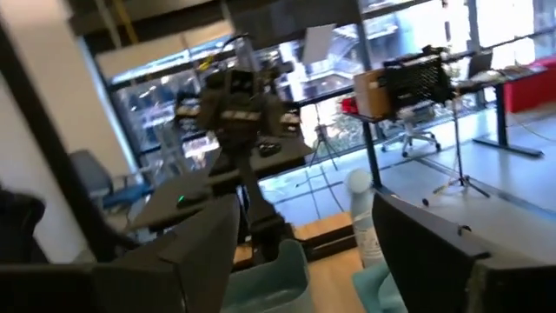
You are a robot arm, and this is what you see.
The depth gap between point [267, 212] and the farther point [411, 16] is 2.82 meters.
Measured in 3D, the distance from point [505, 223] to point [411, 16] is 2.73 meters.
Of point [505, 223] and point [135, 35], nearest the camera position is point [505, 223].
